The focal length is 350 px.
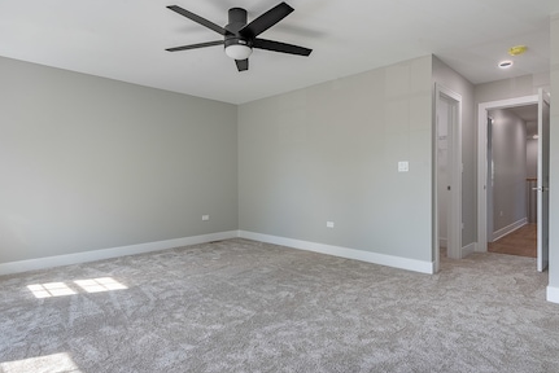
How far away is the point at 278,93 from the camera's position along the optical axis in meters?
5.75

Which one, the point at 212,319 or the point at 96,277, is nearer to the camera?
the point at 212,319

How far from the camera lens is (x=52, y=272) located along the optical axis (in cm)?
412

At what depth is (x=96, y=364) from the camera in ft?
6.72

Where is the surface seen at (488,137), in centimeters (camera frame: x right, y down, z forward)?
(321, -74, 526)

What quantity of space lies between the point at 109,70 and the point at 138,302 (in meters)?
3.09

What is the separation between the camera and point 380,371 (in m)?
1.94

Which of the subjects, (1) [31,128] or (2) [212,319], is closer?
(2) [212,319]

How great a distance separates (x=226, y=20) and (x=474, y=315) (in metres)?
3.27

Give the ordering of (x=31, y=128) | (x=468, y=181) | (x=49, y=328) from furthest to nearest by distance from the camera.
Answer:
(x=468, y=181) > (x=31, y=128) > (x=49, y=328)

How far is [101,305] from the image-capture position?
120 inches

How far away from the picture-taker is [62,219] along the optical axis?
4479 millimetres

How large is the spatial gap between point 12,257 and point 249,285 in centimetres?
289

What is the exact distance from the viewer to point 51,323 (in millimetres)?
2663

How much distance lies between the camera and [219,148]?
6.22m

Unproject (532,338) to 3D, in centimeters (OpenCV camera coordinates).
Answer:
(173, 104, 232)

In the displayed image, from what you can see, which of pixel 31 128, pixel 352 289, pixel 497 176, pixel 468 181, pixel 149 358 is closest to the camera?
pixel 149 358

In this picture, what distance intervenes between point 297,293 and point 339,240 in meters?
1.77

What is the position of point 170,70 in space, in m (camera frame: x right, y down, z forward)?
(-1.41, -1.51, 4.54)

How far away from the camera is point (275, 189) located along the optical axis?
5.86 metres

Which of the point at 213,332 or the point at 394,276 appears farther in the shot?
the point at 394,276

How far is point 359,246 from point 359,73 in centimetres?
235

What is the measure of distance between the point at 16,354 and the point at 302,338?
71.8 inches
